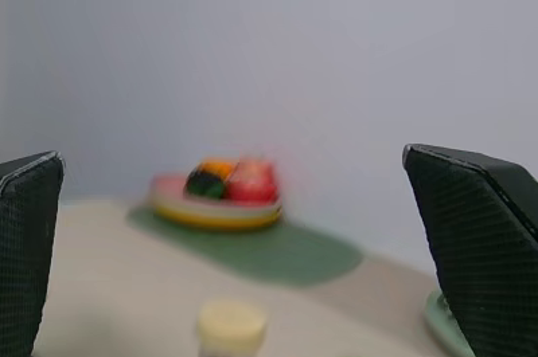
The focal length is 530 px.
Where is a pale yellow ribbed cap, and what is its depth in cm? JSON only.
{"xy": [230, 326], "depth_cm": 24.6}
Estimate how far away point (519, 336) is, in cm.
7.0
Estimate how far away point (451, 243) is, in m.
0.087
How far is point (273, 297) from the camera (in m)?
0.533
